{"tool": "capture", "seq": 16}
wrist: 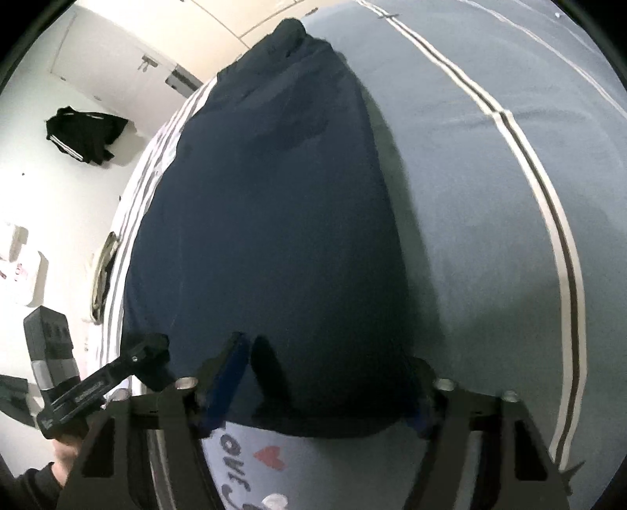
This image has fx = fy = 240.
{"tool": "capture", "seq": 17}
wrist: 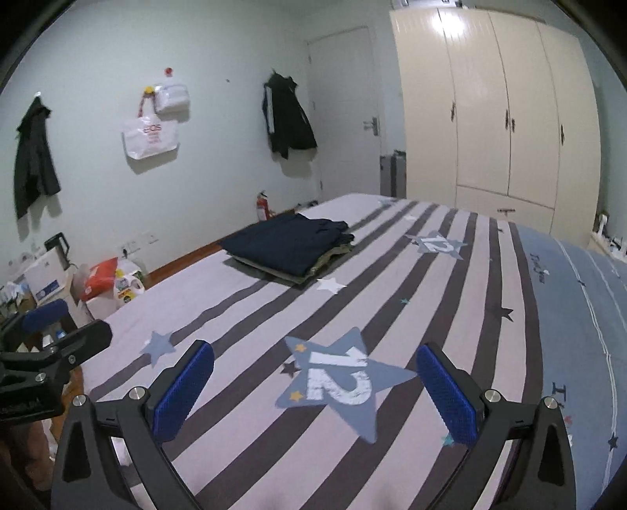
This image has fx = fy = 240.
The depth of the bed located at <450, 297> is 46.4 cm.
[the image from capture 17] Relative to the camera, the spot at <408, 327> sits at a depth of 40.7 cm.
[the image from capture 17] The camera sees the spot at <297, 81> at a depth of 213.6 cm.
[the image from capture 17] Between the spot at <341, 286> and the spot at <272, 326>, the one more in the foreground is the spot at <272, 326>.
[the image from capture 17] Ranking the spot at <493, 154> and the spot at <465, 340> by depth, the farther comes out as the spot at <493, 154>.
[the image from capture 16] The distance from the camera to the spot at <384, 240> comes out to 10.5 cm.
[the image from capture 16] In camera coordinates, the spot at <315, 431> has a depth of 9.4 cm.
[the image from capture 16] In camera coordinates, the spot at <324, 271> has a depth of 11.2 cm.
